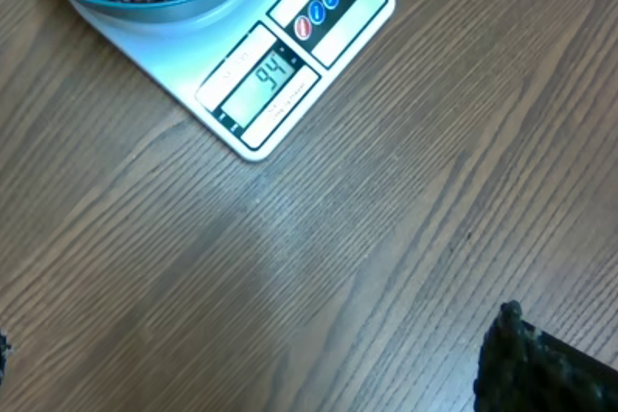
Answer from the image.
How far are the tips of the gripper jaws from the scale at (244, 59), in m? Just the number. 0.252
